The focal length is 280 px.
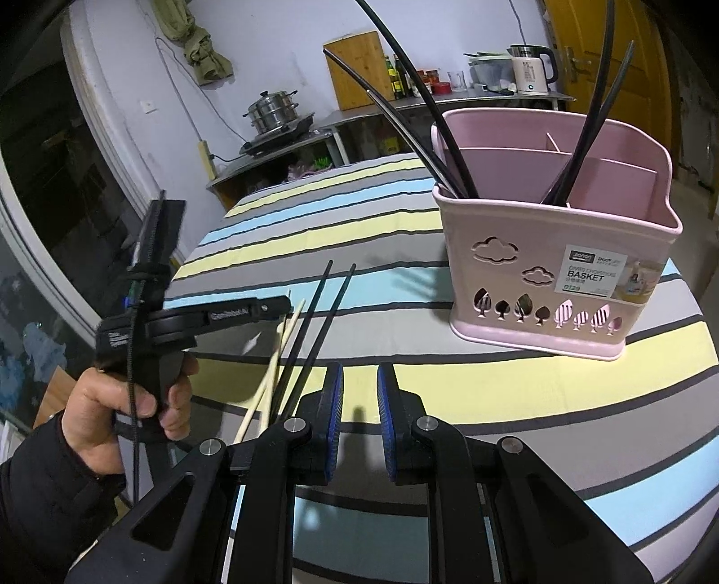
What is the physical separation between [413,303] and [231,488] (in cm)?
19.6

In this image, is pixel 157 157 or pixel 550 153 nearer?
pixel 550 153

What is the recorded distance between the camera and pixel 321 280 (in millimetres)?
290

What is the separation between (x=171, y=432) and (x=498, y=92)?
1.460 m

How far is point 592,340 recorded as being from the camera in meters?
0.136

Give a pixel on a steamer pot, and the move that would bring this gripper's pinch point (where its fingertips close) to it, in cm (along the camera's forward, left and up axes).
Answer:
[272,110], offset (95.4, 41.9, 97.6)

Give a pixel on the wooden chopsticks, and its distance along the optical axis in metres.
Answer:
[281,344], 0.247 metres

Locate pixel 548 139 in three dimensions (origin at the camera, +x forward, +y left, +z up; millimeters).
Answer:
(130, -131, 110)

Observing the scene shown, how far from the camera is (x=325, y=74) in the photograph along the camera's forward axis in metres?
1.164

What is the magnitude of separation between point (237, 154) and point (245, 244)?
142.0 cm

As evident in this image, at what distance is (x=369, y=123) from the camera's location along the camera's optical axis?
124.0cm

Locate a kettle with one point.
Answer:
[532,70]

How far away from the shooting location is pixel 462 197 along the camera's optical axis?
5.50 inches

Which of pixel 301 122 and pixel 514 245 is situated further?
pixel 301 122

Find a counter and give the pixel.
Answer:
[404, 108]

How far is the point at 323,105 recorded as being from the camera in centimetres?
130.5

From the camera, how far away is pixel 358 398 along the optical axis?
7.32 inches

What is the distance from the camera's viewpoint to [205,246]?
0.496 metres

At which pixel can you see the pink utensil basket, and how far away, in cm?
(557, 265), 11.5 cm

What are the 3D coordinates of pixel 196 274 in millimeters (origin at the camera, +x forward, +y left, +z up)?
(420, 278, 46)

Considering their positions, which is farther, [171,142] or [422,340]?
[171,142]

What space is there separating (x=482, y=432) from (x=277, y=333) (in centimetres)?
19.8
